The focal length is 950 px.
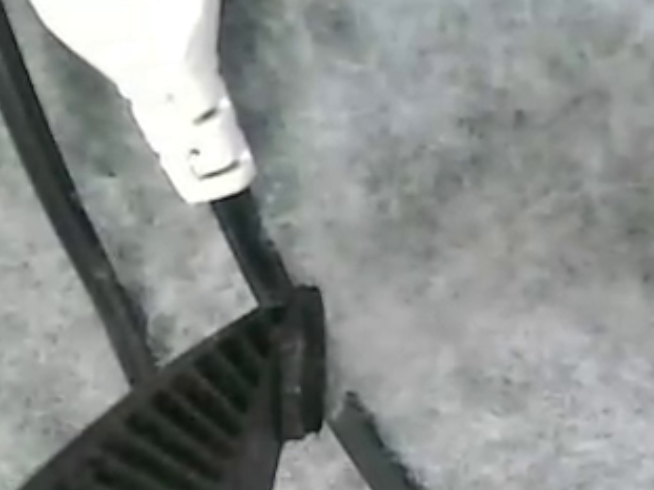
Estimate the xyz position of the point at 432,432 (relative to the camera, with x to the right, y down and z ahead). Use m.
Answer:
(0.015, 0.027, 0.139)

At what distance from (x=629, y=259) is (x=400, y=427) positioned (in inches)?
1.67

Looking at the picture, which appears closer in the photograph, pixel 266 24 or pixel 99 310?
pixel 266 24

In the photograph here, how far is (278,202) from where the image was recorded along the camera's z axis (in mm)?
120

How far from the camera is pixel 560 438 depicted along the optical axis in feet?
0.450

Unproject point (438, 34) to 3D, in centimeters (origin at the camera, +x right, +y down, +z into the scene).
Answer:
(1.2, -2.4, 10.5)

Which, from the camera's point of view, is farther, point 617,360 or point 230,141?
point 617,360

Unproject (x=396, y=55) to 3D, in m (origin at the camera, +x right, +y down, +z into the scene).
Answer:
(0.008, -0.022, 0.106)

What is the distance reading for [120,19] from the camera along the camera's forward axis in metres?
0.097

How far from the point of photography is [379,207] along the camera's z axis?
0.118 meters

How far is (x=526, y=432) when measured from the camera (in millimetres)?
137

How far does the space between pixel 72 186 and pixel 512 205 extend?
0.054 metres

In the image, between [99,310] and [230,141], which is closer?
[230,141]

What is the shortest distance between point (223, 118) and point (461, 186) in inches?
1.19

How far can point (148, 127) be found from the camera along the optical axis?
106mm

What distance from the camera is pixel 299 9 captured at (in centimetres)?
10.5

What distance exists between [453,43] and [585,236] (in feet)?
0.102

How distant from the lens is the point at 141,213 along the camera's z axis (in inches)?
4.82

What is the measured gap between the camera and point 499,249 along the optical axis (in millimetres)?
120

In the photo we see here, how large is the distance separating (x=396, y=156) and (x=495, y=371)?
0.036 meters

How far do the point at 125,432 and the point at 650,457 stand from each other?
78 millimetres
